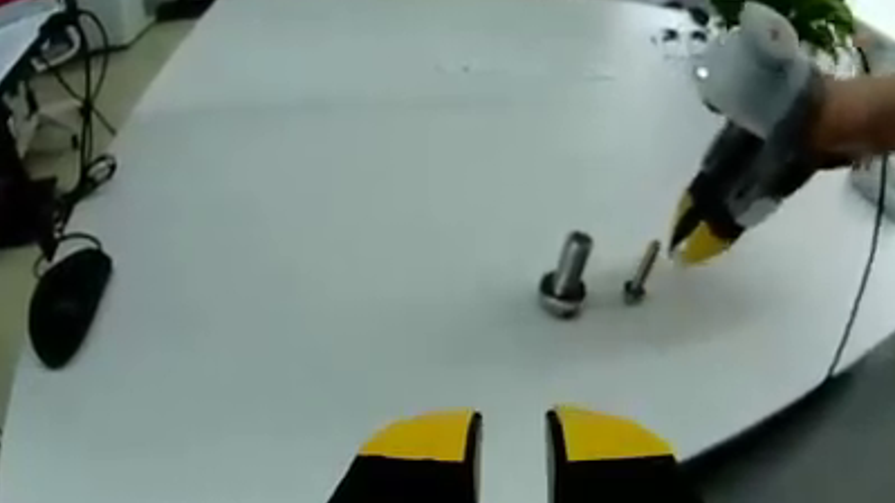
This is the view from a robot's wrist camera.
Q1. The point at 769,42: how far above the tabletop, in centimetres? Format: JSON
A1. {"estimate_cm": 23.2}

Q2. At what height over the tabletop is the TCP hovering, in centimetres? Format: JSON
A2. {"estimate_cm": 16.4}

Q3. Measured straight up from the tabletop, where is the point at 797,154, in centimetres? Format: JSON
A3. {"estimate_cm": 16.3}

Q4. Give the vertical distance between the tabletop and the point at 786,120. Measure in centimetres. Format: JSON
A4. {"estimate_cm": 18.6}

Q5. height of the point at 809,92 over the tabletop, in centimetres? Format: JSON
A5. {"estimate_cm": 20.8}

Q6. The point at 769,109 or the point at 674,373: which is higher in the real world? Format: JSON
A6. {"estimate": "point at 769,109"}

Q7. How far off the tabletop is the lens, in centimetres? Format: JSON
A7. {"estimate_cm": 27.9}

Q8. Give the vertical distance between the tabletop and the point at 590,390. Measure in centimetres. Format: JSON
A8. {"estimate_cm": 0.0}

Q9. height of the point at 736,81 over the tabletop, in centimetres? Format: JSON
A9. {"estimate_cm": 19.8}

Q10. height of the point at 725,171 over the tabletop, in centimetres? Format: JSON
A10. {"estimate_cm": 11.3}

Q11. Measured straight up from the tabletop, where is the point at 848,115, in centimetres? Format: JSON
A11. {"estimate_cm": 20.3}

